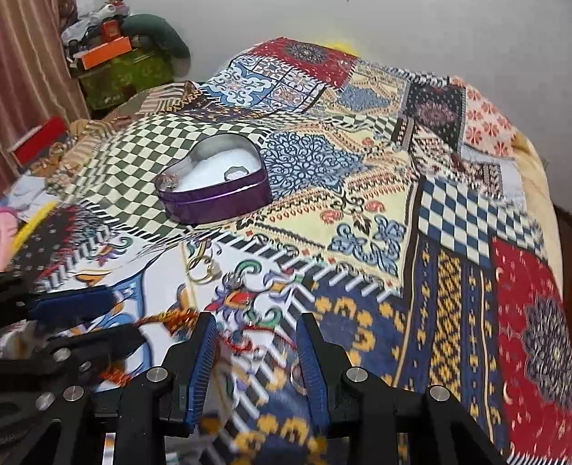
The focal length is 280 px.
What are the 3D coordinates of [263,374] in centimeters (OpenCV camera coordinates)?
(-0.9, 6.8, 12.2)

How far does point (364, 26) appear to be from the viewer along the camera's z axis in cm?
102.8

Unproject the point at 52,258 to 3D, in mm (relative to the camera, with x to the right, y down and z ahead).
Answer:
(-213, 20, 193)

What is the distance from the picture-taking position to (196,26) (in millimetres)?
1252

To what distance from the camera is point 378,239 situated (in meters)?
0.196

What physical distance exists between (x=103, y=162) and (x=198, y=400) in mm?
334

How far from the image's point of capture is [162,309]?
0.478 feet

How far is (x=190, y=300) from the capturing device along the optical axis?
15.2 cm

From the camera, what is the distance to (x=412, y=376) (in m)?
0.129

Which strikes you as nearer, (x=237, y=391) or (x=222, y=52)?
(x=237, y=391)

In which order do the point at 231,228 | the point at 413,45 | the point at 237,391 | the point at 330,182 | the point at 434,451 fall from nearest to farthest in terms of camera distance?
the point at 434,451, the point at 237,391, the point at 231,228, the point at 330,182, the point at 413,45

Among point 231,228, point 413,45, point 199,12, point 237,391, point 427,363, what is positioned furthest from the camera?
point 199,12

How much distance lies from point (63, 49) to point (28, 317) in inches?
76.60

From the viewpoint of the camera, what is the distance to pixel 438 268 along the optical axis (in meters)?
0.193

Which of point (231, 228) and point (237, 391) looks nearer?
point (237, 391)

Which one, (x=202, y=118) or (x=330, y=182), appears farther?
(x=202, y=118)

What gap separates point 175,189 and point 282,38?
68.4 centimetres

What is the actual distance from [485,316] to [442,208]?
0.104 m

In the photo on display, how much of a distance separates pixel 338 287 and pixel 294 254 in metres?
0.035

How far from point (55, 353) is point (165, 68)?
183.8cm

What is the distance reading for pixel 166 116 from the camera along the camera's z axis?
0.351 m

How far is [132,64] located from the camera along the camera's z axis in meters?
1.197

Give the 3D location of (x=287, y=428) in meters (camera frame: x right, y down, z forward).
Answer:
(0.003, 0.084, 0.100)
